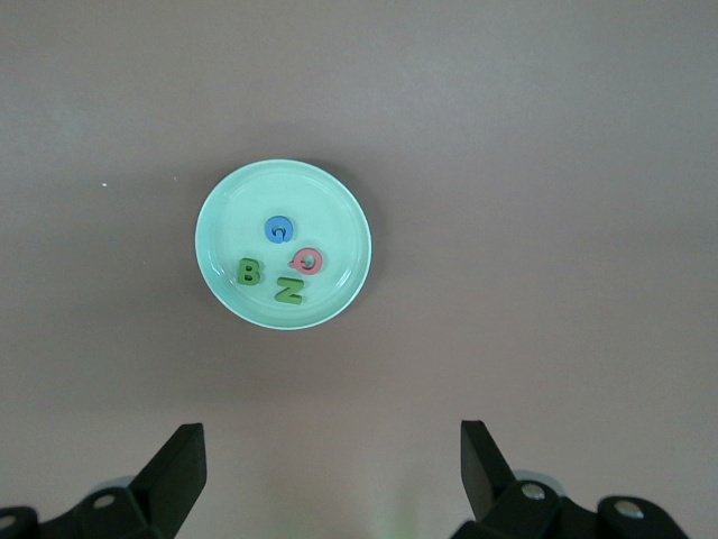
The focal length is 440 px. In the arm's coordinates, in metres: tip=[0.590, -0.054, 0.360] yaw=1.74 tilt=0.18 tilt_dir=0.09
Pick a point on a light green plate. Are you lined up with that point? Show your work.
Light green plate: pixel (245, 255)
Going straight down, the gripper lands at: (353, 234)
Error right in the image: about -0.128 m
Error up in the image: about -0.025 m
Image right, in the arm's axes = (cos(yaw), sin(yaw)) = (cos(1.74), sin(1.74)) = (-0.168, 0.986)
Image up, in the arm's axes = (-sin(yaw), cos(yaw)) = (-0.986, -0.168)
Move = error right * image right + error up * image up = -0.128 * (-0.168, 0.986) + (-0.025) * (-0.986, -0.168) = (0.046, -0.122) m
Target = tip + move = (0.590, -0.054) + (0.046, -0.122) = (0.636, -0.176) m
Length of the move = sqrt(0.046^2 + (-0.122)^2) = 0.130 m
Lined up (within 0.02 m)? 0.130 >= 0.02, so no
